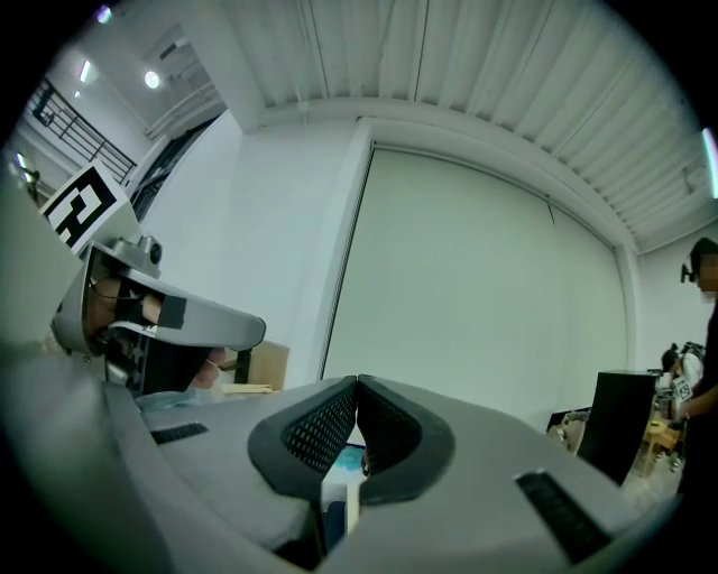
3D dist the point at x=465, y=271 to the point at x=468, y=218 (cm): 42.2
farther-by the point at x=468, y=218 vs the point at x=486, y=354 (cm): 19.2
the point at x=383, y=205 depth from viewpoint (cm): 103.7
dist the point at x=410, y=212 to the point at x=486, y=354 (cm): 99.9
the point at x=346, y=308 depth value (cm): 90.0
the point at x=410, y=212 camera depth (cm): 102.5
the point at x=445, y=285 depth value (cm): 91.6
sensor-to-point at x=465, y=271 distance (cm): 93.0
